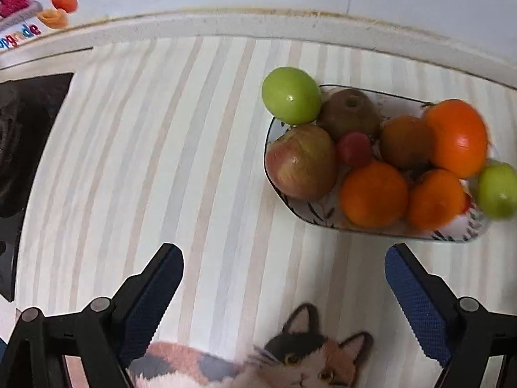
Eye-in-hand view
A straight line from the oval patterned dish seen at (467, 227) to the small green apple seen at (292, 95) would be 226 mm long.
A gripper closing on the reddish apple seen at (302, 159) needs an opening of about 61 mm.
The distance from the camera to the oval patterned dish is 246 mm.
